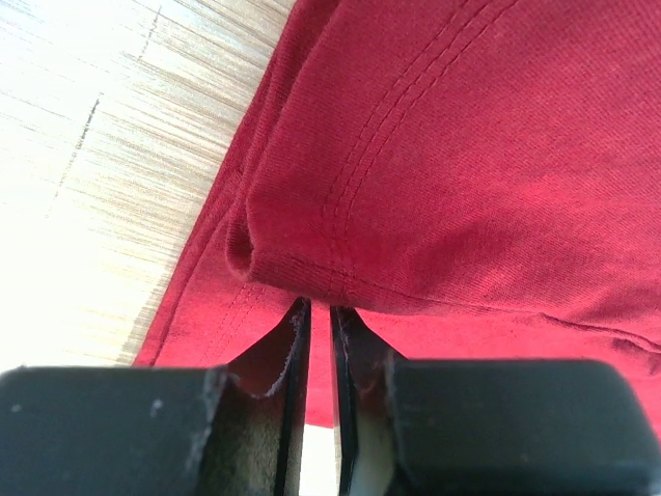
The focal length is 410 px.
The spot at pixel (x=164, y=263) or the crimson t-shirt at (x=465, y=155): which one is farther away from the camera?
The spot at pixel (x=164, y=263).

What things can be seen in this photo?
A red piece of fabric, a pale surface with a wood-like grain, and the two dark jaws of a gripper are in view.

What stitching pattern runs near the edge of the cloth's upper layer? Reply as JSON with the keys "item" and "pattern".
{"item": "cloth", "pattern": "two parallel rows of stitching"}

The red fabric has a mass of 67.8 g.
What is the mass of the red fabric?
The red fabric has a mass of 67.8 g.

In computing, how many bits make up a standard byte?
Eight bits

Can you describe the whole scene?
A piece of red cloth lies folded on a pale surface with a wood-like grain. Two dark gripper jaws reach in from the bottom of the view, with their tips close to the edge of a fold.

